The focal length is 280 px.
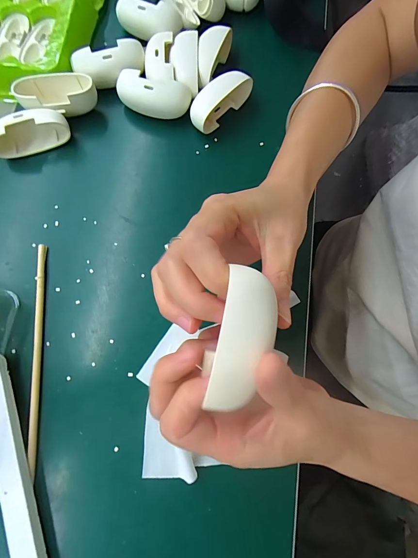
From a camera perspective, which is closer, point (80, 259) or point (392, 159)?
point (80, 259)

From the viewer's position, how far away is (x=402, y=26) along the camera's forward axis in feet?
0.719

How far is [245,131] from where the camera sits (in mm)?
281

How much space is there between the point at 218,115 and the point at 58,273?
212mm

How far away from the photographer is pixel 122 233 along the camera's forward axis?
0.246 metres

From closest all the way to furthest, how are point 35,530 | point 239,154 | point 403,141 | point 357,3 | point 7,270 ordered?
point 35,530 < point 7,270 < point 239,154 < point 403,141 < point 357,3

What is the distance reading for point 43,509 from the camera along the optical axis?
19.9cm

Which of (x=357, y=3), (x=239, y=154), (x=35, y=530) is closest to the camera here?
(x=35, y=530)

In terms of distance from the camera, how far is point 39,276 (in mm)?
230

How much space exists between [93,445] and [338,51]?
37.1cm

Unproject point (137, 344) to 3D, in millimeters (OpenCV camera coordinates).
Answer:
(-58, 54, 225)

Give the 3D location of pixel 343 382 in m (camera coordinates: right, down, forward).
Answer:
(0.189, 0.145, 0.387)

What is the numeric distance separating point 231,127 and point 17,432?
31.9 cm

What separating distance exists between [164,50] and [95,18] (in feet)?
0.326

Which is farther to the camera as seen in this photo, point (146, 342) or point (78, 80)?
point (78, 80)

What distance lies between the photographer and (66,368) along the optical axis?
0.219 metres

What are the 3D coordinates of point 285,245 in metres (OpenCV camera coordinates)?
(0.042, -0.019, 0.152)

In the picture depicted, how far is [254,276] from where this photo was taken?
0.122 metres

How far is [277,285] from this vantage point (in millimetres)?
140

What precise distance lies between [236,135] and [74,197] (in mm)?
167

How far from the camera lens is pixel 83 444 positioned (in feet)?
0.679

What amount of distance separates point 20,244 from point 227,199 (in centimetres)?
19.8
